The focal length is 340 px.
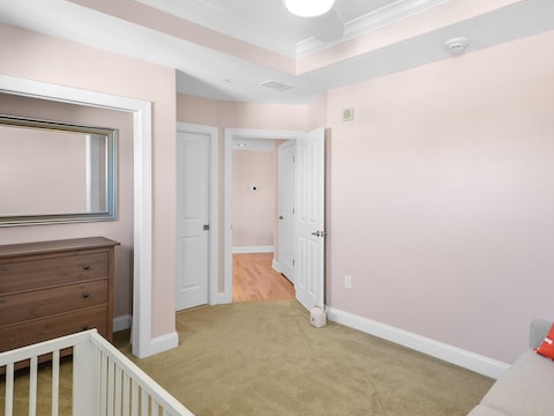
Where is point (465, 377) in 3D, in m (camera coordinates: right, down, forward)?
(1.35, 1.21, 2.41)

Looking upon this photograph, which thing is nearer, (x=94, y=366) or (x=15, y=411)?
(x=94, y=366)

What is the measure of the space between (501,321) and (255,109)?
3122 mm

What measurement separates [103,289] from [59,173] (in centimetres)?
109

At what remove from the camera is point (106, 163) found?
10.3 feet

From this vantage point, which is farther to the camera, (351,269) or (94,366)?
(351,269)

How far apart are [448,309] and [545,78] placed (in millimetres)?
1744

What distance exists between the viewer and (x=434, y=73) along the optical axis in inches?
106

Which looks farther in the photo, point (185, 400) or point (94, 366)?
point (185, 400)

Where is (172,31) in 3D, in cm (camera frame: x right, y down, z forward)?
(-69, -117, 224)

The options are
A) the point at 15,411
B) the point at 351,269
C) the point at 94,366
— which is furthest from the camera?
the point at 351,269

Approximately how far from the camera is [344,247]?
339 centimetres

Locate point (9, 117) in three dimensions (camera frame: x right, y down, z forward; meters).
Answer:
(-2.05, -0.70, 2.60)

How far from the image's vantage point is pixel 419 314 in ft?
9.26

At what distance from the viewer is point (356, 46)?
257 centimetres

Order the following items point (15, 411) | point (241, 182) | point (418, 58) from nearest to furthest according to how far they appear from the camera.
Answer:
point (15, 411) → point (418, 58) → point (241, 182)

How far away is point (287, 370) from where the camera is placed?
2494 mm

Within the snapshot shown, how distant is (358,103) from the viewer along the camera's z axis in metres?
3.21

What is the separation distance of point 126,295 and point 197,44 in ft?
7.83

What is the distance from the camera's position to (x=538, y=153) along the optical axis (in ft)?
7.31

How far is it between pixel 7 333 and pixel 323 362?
2217mm

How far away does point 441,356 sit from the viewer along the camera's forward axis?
267 centimetres

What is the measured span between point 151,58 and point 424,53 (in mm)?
2064
